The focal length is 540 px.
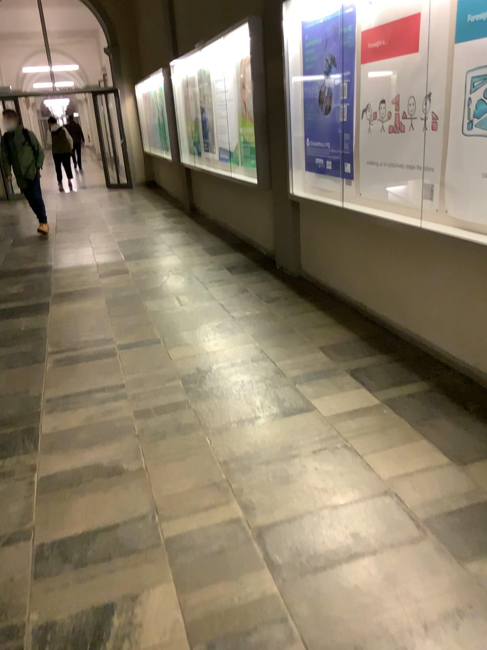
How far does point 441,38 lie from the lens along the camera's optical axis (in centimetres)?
261

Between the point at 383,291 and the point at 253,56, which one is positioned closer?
the point at 383,291

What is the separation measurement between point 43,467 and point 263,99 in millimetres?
3648

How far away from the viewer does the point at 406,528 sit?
190 centimetres

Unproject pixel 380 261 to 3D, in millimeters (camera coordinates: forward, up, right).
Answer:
(3596, 376, 921)

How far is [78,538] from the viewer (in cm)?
196

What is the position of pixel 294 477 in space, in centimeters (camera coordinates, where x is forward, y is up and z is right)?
(221, -65, 21)

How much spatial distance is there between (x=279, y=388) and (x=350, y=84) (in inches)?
81.1

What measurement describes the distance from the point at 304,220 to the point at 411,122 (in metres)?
1.76

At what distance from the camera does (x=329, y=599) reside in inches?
64.5

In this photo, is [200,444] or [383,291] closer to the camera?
[200,444]

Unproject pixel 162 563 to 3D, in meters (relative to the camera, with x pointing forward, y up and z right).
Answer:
(1.82, -0.83, -0.27)

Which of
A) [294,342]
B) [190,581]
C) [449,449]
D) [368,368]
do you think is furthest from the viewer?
[294,342]

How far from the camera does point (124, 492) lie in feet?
7.17

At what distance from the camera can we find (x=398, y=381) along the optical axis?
296 centimetres

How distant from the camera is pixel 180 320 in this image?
4016mm

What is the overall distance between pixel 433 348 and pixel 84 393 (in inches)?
79.1

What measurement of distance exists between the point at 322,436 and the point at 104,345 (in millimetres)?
1821

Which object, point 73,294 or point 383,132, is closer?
point 383,132

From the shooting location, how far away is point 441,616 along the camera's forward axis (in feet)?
5.10

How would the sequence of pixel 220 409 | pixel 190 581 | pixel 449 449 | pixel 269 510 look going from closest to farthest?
pixel 190 581
pixel 269 510
pixel 449 449
pixel 220 409

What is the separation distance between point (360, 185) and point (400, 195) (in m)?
0.47

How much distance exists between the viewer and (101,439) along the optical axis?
258 centimetres
